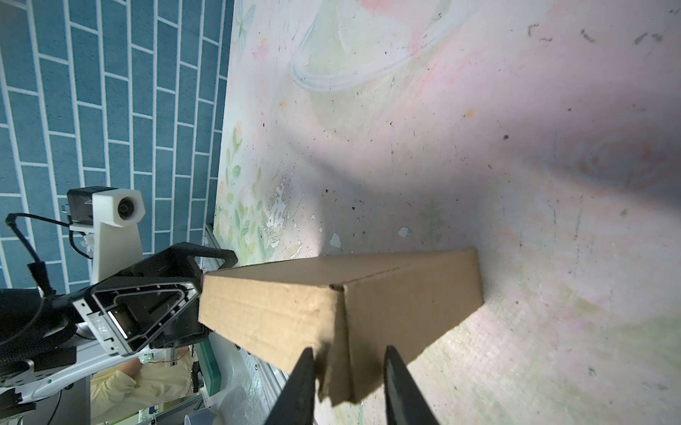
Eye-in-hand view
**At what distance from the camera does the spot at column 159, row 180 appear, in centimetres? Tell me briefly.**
The spot at column 159, row 180 is at a depth of 61.2cm.

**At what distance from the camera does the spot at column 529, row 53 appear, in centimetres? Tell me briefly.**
The spot at column 529, row 53 is at a depth of 15.8cm.

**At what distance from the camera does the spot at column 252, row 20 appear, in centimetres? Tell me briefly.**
The spot at column 252, row 20 is at a depth of 45.5cm.

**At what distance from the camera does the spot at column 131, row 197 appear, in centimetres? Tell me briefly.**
The spot at column 131, row 197 is at a depth of 22.5cm.

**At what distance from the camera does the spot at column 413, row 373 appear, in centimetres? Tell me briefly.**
The spot at column 413, row 373 is at a depth of 22.8cm.

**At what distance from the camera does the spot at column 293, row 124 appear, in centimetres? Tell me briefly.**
The spot at column 293, row 124 is at a depth of 36.2cm.

